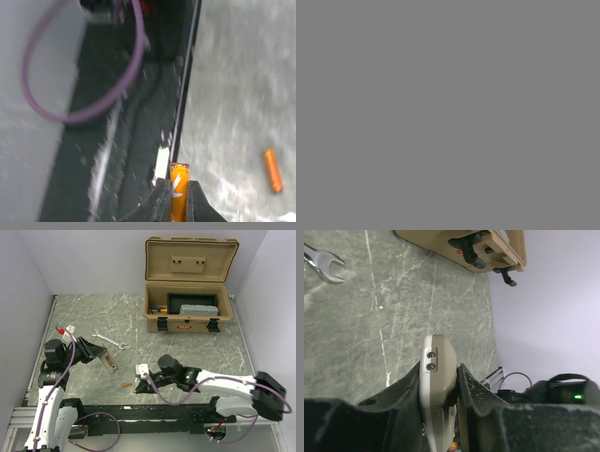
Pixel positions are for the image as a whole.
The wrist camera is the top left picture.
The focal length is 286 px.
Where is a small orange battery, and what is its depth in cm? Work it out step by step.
Pixel: (273, 170)
Endpoints: (267, 148), (278, 192)
Size in the image = sqrt((278 - 267)**2 + (192 - 148)**2) = 45 px
True size ~ 4.3 cm
Depth = focal length * true size / size in the image = 286 * 4.3 / 45 = 27.3 cm
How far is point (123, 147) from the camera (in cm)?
29.3
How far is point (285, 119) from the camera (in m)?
0.296
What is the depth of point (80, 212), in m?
0.273
